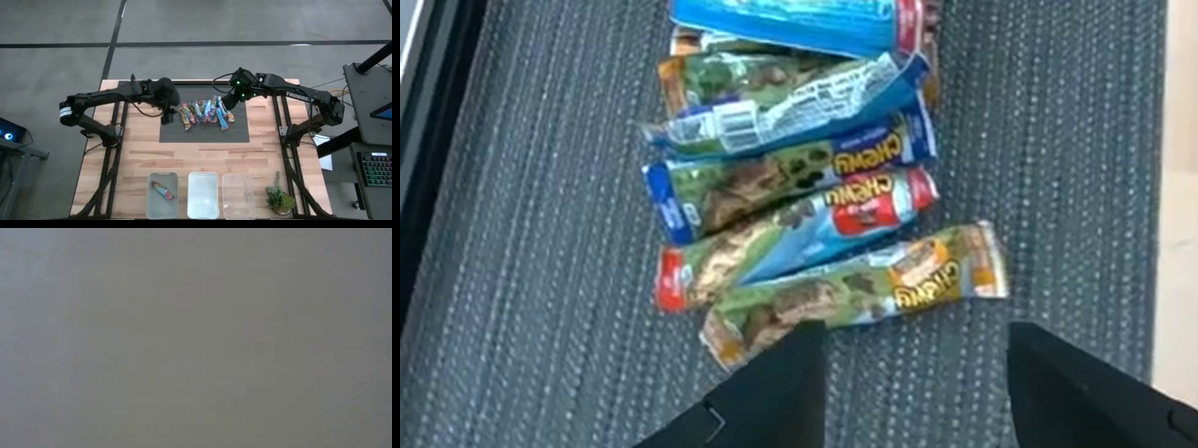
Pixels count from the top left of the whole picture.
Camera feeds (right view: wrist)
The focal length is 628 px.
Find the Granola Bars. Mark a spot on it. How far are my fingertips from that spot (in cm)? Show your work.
Where the fingertips would meet: at (919, 349), depth ≈ 11.0 cm
Granola Bars: at (853, 290), depth ≈ 26.9 cm
Forward = object depth − fingertip depth = 26.9 − 11.0 = 15.9 cm
Right of the fingertips ≈ -1.4 cm
Down from the fingertips ≈ 0.3 cm
Straight-line distance = √(forward² + right² + down²) = √(15.9² + (-1.4)² + 0.3²) = 16.0 cm
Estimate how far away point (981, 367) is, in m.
0.29
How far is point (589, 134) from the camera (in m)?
0.32
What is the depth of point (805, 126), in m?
0.27
